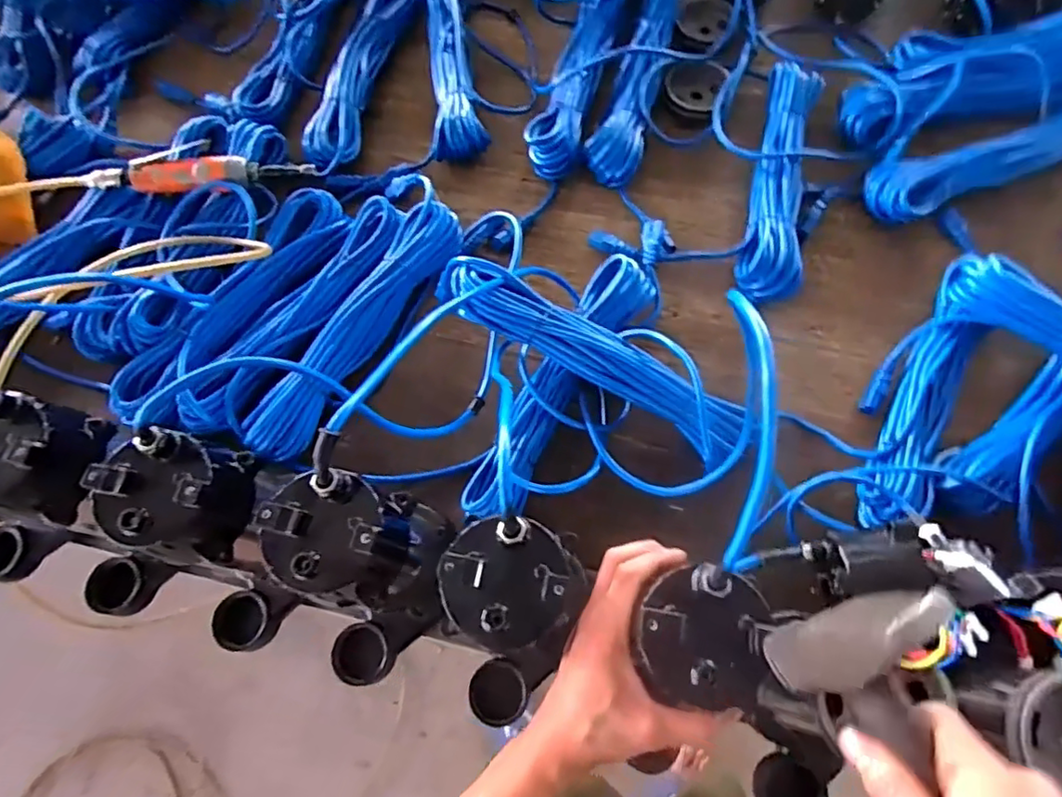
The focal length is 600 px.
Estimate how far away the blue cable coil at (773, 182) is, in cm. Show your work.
Opposite edges: (801, 67), (757, 304)
Actual span ≈ 30.0 cm
Span in pixels = √((801 - 757)² + (304 - 67)²) = 241 px
Distance = focal length × actual span / span in pixels = 600 × 30.0 / 241 = 74.7 cm
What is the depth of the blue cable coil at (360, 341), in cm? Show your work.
Opposite edges: (449, 209), (259, 455)
Actual span ≈ 35.7 cm
Span in pixels = √((449 - 259)² + (455 - 209)²) = 311 px
Distance = focal length × actual span / span in pixels = 600 × 35.7 / 311 = 68.9 cm
